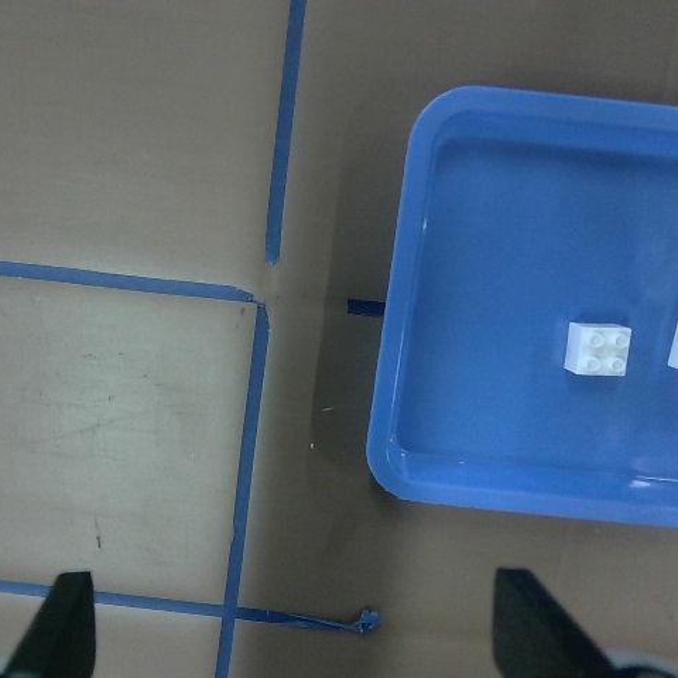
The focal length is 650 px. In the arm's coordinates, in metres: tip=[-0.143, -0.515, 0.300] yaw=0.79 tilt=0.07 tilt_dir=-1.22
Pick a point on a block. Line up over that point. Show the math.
Block: at (596, 346)
Spot straight below the gripper: (278, 349)
Error right in the picture ≈ 0.208 m
Error up in the picture ≈ 0.005 m
Picture right, in the arm's axes = (cos(yaw), sin(yaw)) = (cos(0.79), sin(0.79)) = (0.704, 0.710)
Picture up, in the arm's axes = (-sin(yaw), cos(yaw)) = (-0.710, 0.704)
Move = error right * picture right + error up * picture up = 0.208 * (0.704, 0.710) + 0.005 * (-0.710, 0.704) = (0.143, 0.151) m
New position = tip + move = (-0.143, -0.515) + (0.143, 0.151) = (0.000, -0.364) m
Distance to move = sqrt(0.143^2 + 0.151^2) = 0.208 m
Lined up to begin with (within 0.02 m)? 0.208 >= 0.02, so no
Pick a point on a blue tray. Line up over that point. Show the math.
Blue tray: at (548, 204)
Spot straight below the gripper: (278, 349)
Error right in the picture ≈ 0.179 m
Error up in the picture ≈ 0.097 m
Picture right, in the arm's axes = (cos(yaw), sin(yaw)) = (cos(0.79), sin(0.79)) = (0.704, 0.710)
Picture up, in the arm's axes = (-sin(yaw), cos(yaw)) = (-0.710, 0.704)
Move = error right * picture right + error up * picture up = 0.179 * (0.704, 0.710) + 0.097 * (-0.710, 0.704) = (0.057, 0.195) m
New position = tip + move = (-0.143, -0.515) + (0.057, 0.195) = (-0.086, -0.320) m
Distance to move = sqrt(0.057^2 + 0.195^2) = 0.203 m
Lined up to begin with (within 0.02 m)? 0.203 >= 0.02, so no
